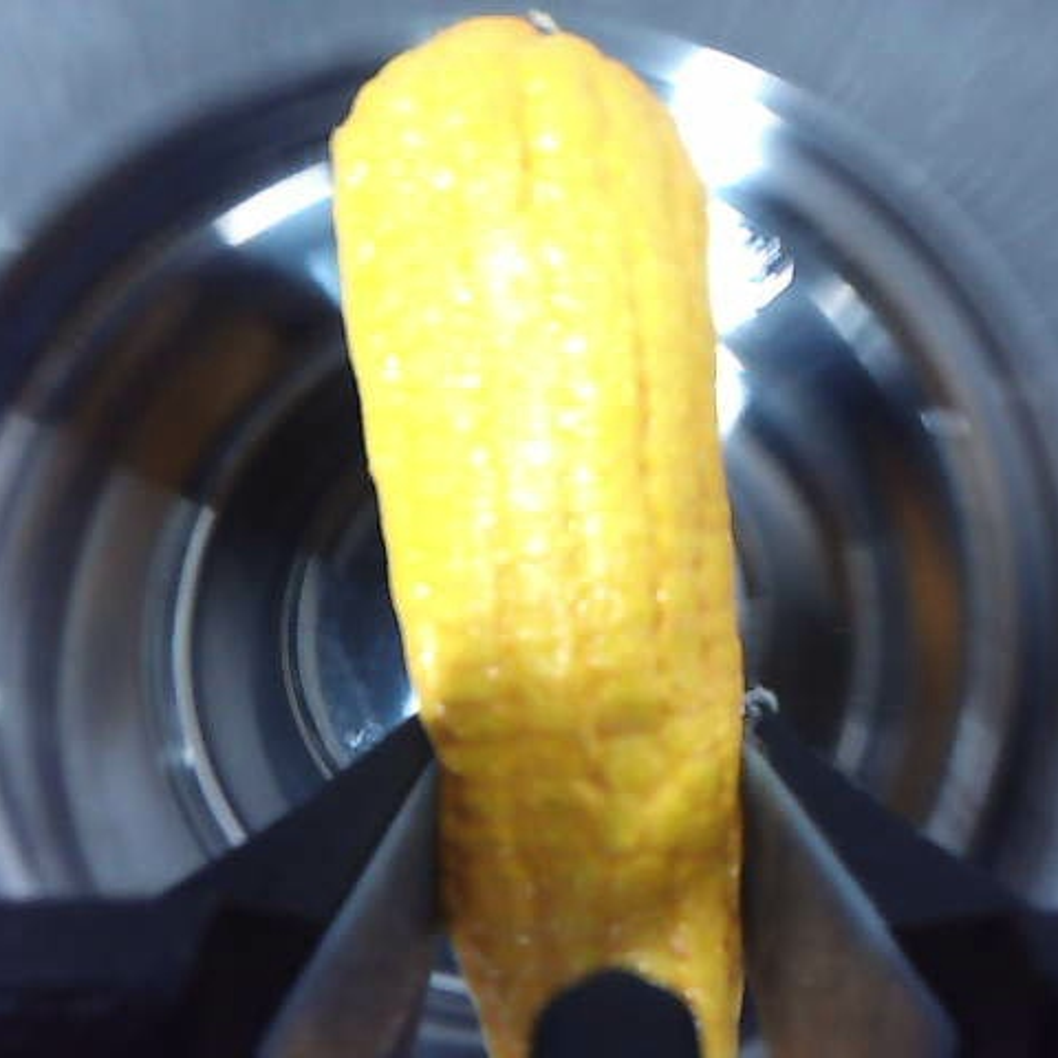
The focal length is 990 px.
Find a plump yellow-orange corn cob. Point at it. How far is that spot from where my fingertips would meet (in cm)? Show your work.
Where the fingertips would meet: pixel (603, 717), depth ≈ 13.4 cm
Plump yellow-orange corn cob: pixel (521, 197), depth ≈ 9.6 cm
Forward = object depth - fingertip depth = 9.6 - 13.4 = -3.8 cm
Right of the fingertips ≈ -0.8 cm
Down from the fingertips ≈ -5.8 cm
Distance = sqrt(forward^2 + right^2 + down^2) = sqrt((-3.8)^2 + (-0.8)^2 + (-5.8)^2) = 7.0 cm
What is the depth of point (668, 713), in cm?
9.7
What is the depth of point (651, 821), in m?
0.100
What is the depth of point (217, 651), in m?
0.257
